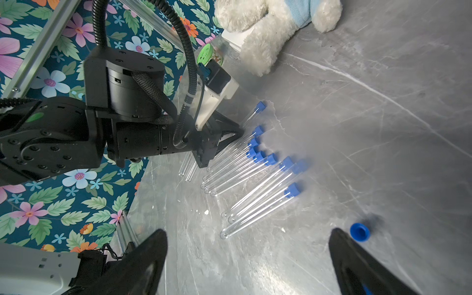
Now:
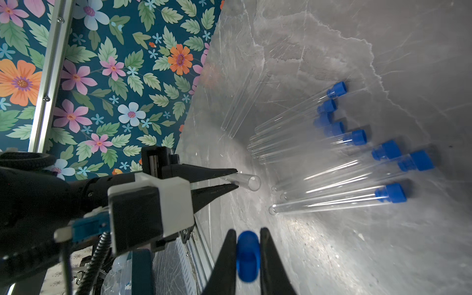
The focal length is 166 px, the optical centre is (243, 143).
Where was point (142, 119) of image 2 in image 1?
[92, 179]
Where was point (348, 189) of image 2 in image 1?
[271, 196]
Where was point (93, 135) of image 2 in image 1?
[23, 204]
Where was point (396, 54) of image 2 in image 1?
[284, 107]
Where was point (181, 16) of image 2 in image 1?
hidden
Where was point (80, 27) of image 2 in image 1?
[37, 95]
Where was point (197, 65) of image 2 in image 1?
hidden
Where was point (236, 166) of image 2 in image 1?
[192, 206]
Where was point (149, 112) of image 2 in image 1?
[101, 172]
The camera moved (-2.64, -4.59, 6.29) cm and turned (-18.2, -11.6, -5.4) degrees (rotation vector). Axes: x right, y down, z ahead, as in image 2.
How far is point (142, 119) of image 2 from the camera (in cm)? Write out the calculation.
Match in image 1: (92, 179)
Lens distortion: small
Without the rotation = (92, 179) rotated by (18.2, 11.6, 5.4) degrees = (145, 113)
Disparity in y = 113 - 119 = -6 px, too small to triangulate
Depth ≈ 65.5 cm
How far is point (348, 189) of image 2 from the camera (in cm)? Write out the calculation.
Match in image 1: (271, 196)
Lens distortion: small
Without the rotation = (271, 196) rotated by (18.2, 11.6, 5.4) degrees = (302, 147)
Disparity in x = 302 - 348 = -46 px
Pixels from centre = 302 - 243 = 59 px
Depth = (focal length × move right - pixels from centre × move ahead) / disparity = (166 × (-2.64) - 59 × 6.29) / (-46) = (-438.24 - 371.11) / (-46) = -809.35 / (-46) = 17.6 cm
